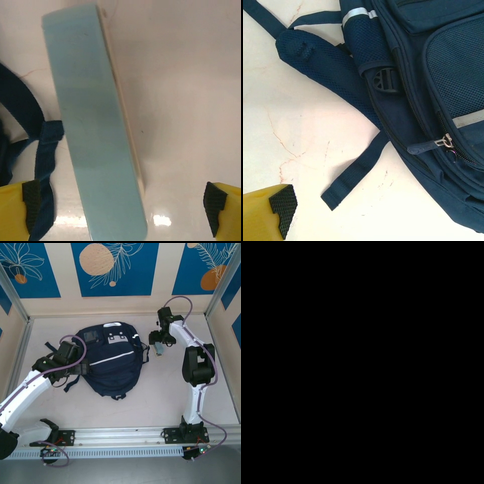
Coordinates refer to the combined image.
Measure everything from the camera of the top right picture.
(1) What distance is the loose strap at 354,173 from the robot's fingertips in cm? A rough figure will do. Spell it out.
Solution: Seventeen centimetres
